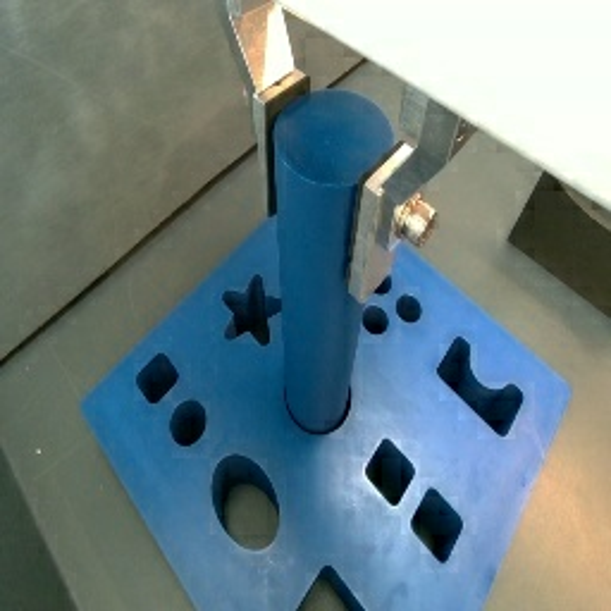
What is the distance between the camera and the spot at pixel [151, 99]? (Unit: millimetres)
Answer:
346 millimetres, roughly.
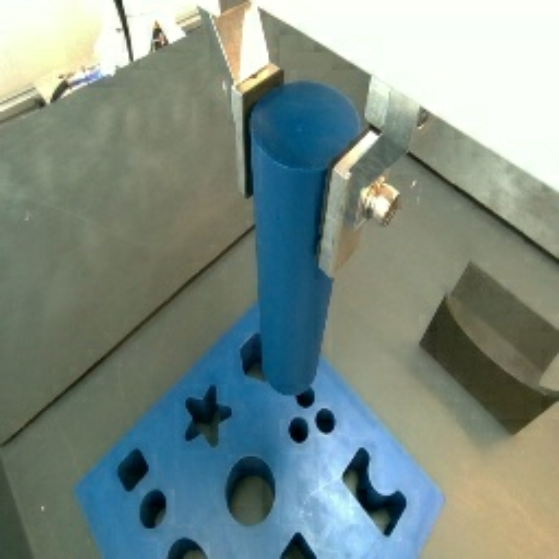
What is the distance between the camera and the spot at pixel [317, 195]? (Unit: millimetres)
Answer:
123 millimetres, roughly.
